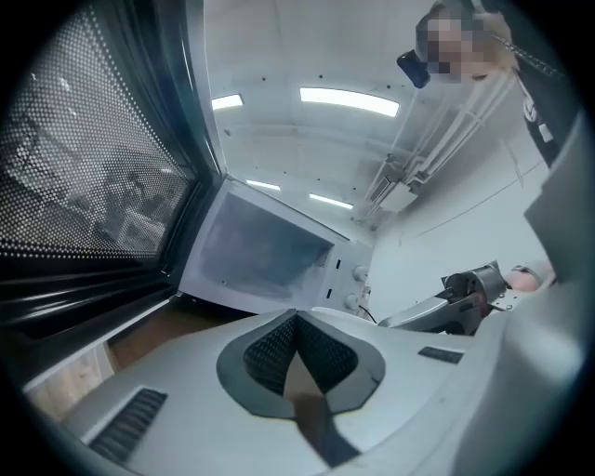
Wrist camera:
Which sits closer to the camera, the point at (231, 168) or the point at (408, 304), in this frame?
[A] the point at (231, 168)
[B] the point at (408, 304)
B
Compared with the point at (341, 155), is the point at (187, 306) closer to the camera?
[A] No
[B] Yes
B
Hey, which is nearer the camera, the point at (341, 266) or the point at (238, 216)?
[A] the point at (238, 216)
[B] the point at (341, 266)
A
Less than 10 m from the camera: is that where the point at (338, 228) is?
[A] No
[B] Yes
B
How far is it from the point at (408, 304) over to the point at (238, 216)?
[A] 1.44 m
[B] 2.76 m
B
